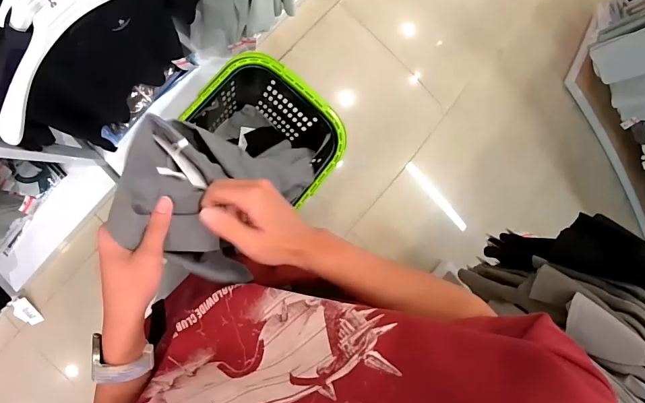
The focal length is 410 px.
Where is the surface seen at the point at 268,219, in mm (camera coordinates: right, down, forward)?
(-51, 17, 390)

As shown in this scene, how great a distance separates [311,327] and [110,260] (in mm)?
179

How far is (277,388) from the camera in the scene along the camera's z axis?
0.296 metres

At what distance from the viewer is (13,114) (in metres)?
0.504

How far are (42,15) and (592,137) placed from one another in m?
2.384

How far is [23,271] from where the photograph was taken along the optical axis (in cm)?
118.7

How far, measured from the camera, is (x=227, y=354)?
13.87 inches

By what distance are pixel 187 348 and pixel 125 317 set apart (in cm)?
8.1

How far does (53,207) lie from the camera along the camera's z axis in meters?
1.213

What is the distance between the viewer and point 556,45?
1.829 meters

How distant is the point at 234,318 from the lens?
1.221 feet

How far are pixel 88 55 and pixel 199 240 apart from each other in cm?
59.1

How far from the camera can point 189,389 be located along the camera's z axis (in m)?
0.324

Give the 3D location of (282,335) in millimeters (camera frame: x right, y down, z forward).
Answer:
(-30, 113, 337)

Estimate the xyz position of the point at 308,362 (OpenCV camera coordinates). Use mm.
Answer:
(-5, 126, 309)

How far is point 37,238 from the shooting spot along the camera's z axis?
1.199 metres
